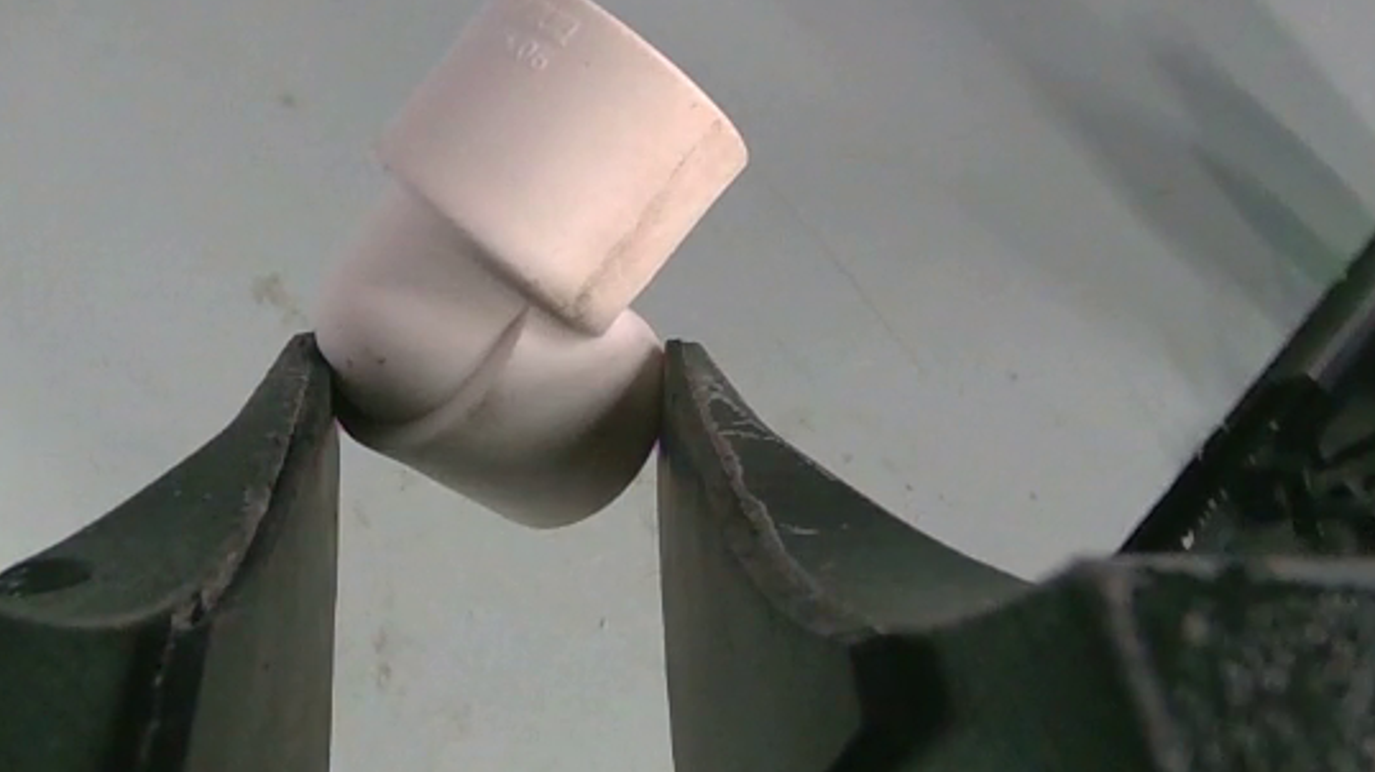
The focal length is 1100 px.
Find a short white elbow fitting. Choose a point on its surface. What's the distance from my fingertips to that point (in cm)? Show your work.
Where the fingertips would meet: pixel (518, 358), depth ≈ 14.9 cm
Short white elbow fitting: pixel (563, 154), depth ≈ 12.1 cm
Forward = object depth − fingertip depth = 12.1 − 14.9 = -2.8 cm
Right of the fingertips ≈ 0.5 cm
Down from the fingertips ≈ -2.6 cm
Straight-line distance = √(forward² + right² + down²) = √((-2.8)² + 0.5² + (-2.6)²) = 3.9 cm
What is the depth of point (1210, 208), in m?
0.469
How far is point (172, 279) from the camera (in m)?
0.367
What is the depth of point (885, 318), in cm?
41.8
